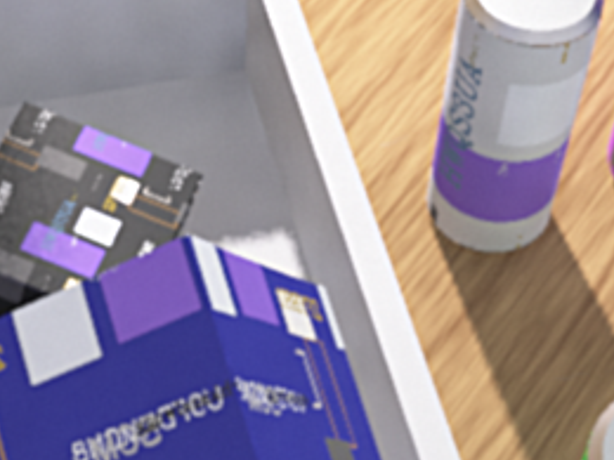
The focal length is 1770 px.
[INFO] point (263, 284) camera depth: 496 millimetres
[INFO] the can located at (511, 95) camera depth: 679 millimetres
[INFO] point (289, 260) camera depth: 749 millimetres
